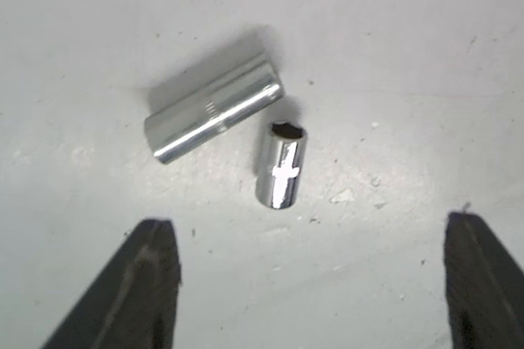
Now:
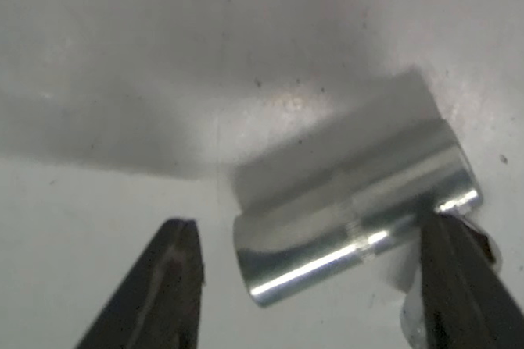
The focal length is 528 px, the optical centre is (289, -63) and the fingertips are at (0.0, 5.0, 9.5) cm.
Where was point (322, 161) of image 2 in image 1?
[197, 82]
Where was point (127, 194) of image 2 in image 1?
[84, 108]
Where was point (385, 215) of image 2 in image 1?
[230, 104]
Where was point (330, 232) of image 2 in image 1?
[200, 118]
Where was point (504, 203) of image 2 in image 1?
[316, 112]
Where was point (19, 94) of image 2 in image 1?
[23, 44]
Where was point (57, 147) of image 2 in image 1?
[43, 76]
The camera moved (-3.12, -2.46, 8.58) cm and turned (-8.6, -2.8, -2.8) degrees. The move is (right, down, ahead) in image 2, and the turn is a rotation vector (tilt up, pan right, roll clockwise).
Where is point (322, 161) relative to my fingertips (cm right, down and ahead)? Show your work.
Same point in image 1: (197, 82)
Lens distortion: small
Corrected for the turn = (197, 82) rotated by (8.6, 2.8, 2.8) degrees = (221, -5)
Shift in y = -5 - 161 = -166 px
Pixels from centre = -5 - (-63) = 58 px
Depth = (focal length * move down - pixels from centre * move ahead) / shift = (528 * (-2.46) - 58 * 8.58) / (-166) = (-1298.88 - 497.64) / (-166) = -1796.52 / (-166) = 10.8 cm
Right of the camera ~ 0.7 cm
Down from the camera ~ 4.3 cm
Offset = (right, down, depth) - fingertips = (0.7, 4.3, 10.8) - (0.0, 5.0, 9.5) = (0.7, -0.7, 1.3) cm
Between the fingers? maybe
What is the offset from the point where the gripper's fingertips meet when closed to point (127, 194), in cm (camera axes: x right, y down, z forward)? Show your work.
Same point in image 1: (84, 108)
Lens distortion: small
Corrected for the turn = (84, 108) rotated by (8.6, 2.8, 2.8) degrees = (114, 13)
Shift in y = 13 - 194 = -181 px
Pixels from centre = 13 - (-63) = 76 px
Depth = (focal length * move down - pixels from centre * move ahead) / shift = (528 * (-2.46) - 76 * 8.58) / (-181) = (-1298.88 - 652.08) / (-181) = -1950.96 / (-181) = 10.8 cm
Right of the camera ~ -3.3 cm
Down from the camera ~ 4.9 cm
Offset = (right, down, depth) - fingertips = (-3.3, 4.9, 10.8) - (0.0, 5.0, 9.5) = (-3.3, -0.1, 1.3) cm
Between the fingers? maybe
